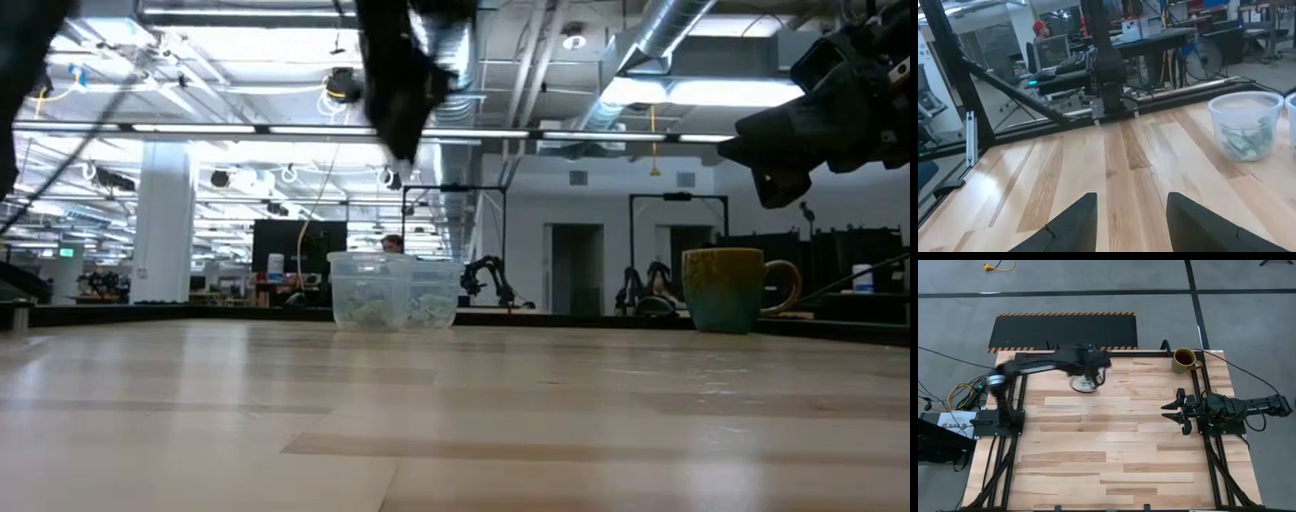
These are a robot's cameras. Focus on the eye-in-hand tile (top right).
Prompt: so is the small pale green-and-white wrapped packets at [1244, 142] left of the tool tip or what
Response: No

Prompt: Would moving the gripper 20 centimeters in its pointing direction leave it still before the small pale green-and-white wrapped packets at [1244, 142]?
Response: Yes

